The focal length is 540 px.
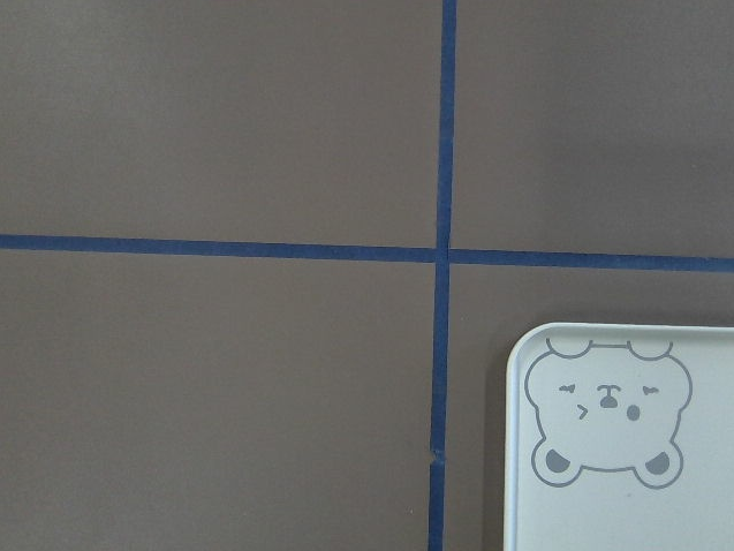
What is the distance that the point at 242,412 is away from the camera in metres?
0.362

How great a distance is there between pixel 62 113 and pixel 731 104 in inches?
18.34

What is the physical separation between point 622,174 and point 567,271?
0.078 m

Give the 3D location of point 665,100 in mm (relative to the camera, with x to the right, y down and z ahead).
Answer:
(208, -122, 372)

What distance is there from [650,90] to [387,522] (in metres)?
0.347

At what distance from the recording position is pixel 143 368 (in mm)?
364

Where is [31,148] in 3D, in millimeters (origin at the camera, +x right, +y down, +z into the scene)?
(-233, -88, 371)

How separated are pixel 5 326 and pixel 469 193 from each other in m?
0.331

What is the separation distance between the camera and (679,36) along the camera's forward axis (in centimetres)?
37.5

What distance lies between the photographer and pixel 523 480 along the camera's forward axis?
0.356 m

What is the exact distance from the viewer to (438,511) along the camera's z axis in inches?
14.09

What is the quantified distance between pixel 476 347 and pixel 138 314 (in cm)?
23.1

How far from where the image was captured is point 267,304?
0.366 metres

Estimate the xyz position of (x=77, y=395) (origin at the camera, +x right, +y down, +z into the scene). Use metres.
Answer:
(-0.196, 0.082, 0.363)

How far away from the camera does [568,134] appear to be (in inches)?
14.62

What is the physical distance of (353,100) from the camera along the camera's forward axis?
1.222 feet

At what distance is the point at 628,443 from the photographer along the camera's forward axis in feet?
1.175

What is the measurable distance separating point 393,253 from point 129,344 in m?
0.190
